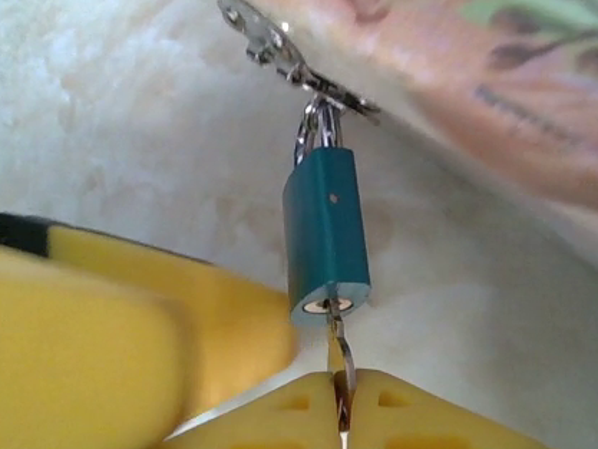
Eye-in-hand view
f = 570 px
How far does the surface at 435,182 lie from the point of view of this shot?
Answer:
5.9 in
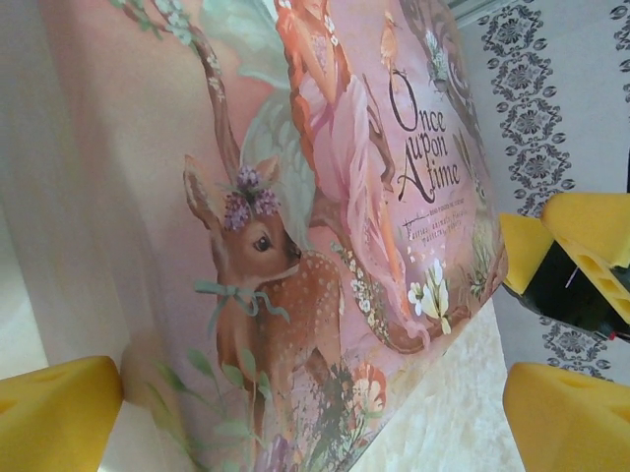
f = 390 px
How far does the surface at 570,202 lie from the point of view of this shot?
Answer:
6.5 in
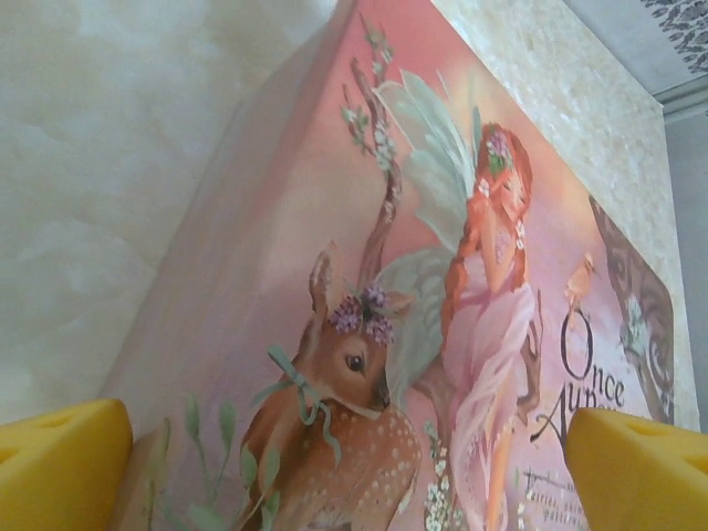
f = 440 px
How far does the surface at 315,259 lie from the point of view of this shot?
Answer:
3.6 in
